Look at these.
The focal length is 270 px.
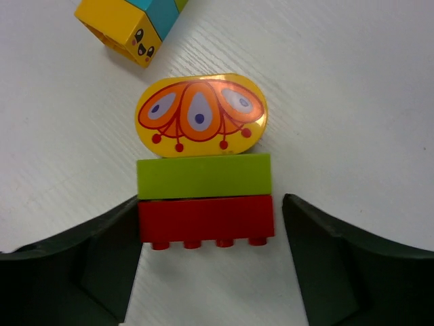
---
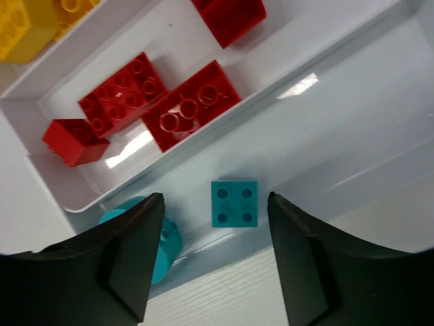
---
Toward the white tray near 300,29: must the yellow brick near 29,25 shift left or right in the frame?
Right.
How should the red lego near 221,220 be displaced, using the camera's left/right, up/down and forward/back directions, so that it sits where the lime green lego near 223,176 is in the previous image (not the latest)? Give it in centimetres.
Right: 0.1 cm, up: 2.0 cm and forward: 0.1 cm.
